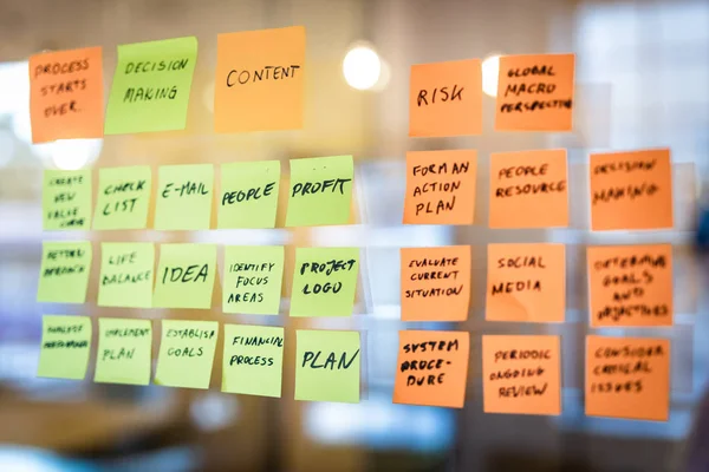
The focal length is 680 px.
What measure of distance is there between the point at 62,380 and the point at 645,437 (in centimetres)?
84

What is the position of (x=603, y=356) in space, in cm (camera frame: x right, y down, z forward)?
(30, 15, 81)

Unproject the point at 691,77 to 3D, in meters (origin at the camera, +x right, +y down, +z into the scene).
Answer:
(0.40, -0.19, 0.81)

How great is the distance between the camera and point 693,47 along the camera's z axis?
81 centimetres

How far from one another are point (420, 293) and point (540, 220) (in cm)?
18

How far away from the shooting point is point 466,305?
855 millimetres

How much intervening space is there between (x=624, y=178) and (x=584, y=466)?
0.37 m

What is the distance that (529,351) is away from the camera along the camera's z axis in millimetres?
838

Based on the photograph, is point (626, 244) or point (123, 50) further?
point (123, 50)

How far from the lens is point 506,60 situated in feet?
2.79

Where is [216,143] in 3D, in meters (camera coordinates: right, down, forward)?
(-0.20, -0.13, 0.98)

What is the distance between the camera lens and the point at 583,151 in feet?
2.73

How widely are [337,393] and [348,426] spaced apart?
69 mm

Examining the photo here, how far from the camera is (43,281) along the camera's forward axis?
1.04 meters

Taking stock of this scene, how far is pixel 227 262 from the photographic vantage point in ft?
3.13

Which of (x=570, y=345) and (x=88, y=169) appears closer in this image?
(x=570, y=345)

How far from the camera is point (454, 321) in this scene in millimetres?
863

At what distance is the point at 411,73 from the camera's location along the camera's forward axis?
35.1 inches

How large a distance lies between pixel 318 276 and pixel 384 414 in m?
0.21

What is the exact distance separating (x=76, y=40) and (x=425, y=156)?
583 mm

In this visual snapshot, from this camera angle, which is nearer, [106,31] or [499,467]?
[499,467]
